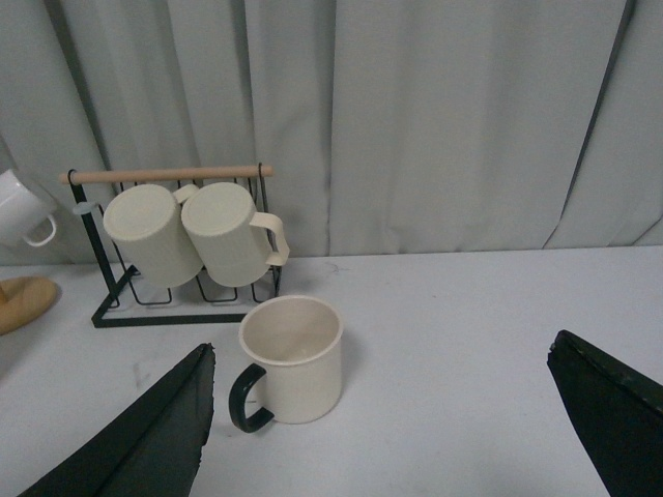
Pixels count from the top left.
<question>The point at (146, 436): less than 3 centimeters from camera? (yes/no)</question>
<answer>no</answer>
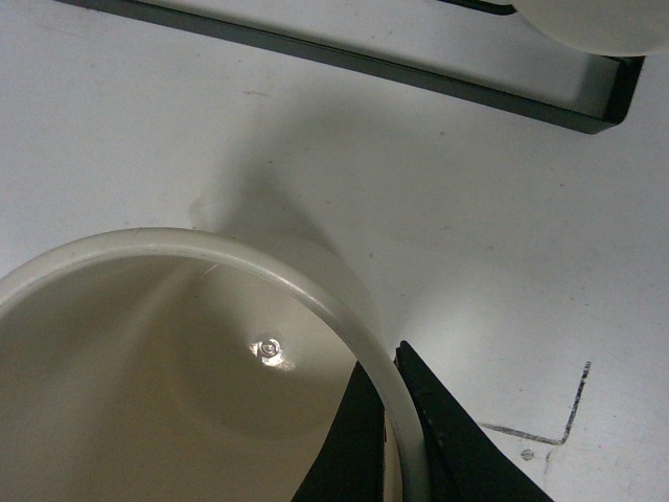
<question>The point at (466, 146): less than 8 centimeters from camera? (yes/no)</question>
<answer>no</answer>
